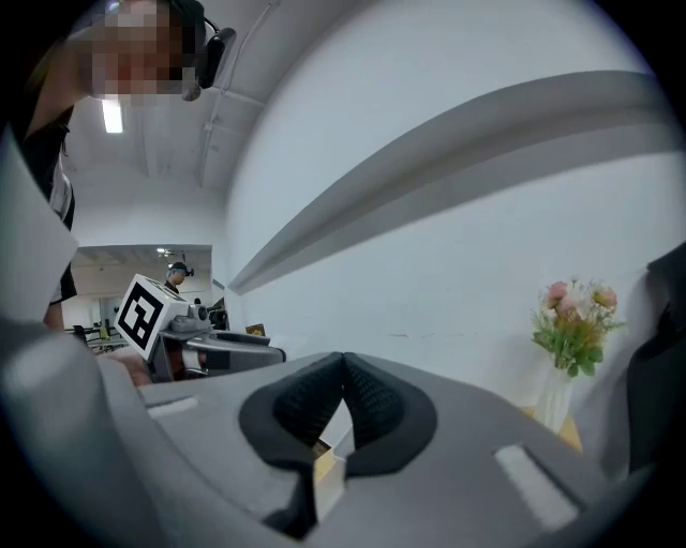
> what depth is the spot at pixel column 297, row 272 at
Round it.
98 centimeters
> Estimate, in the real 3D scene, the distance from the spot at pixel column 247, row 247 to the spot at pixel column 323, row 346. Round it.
99 centimeters
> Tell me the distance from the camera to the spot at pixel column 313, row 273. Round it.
86 centimeters
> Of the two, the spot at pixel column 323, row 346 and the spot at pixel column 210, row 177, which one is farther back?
the spot at pixel column 210, row 177
